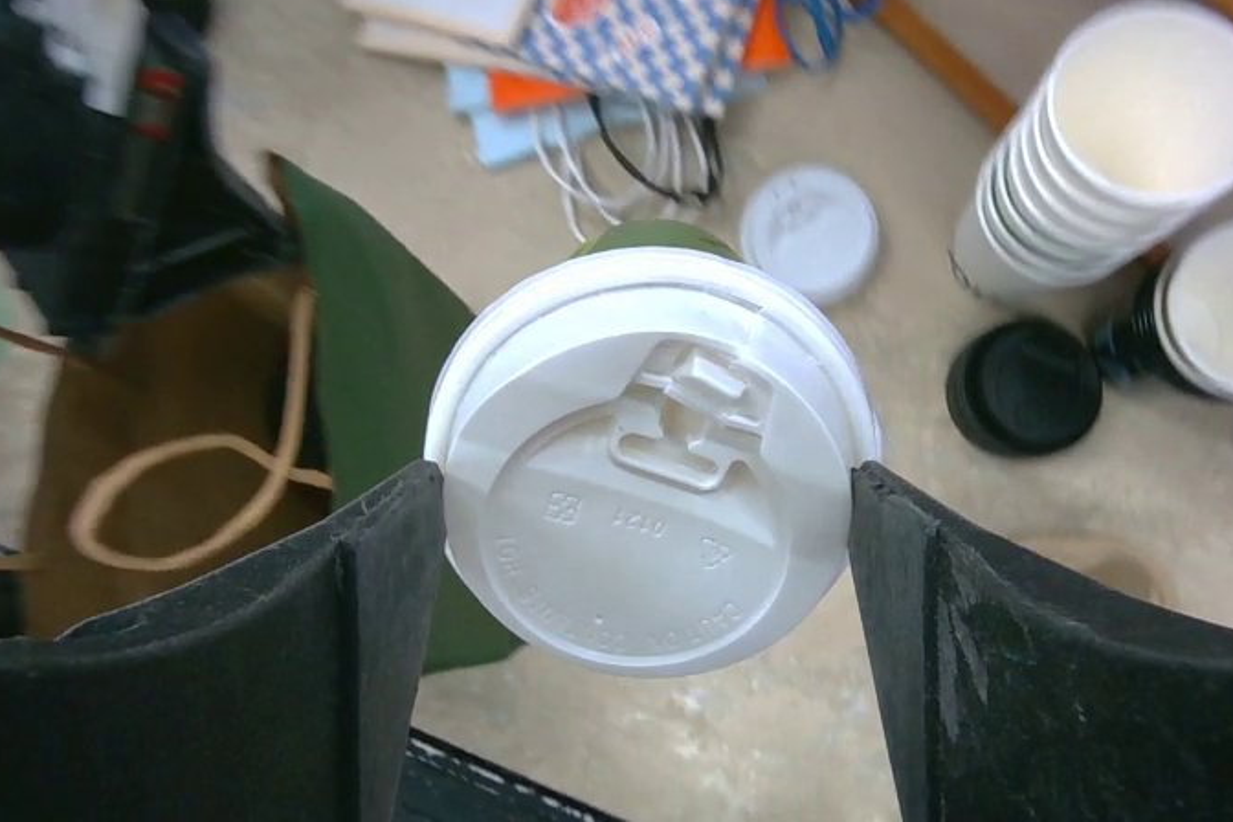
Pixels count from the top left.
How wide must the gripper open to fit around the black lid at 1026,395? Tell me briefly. It measures about 8.9 cm.
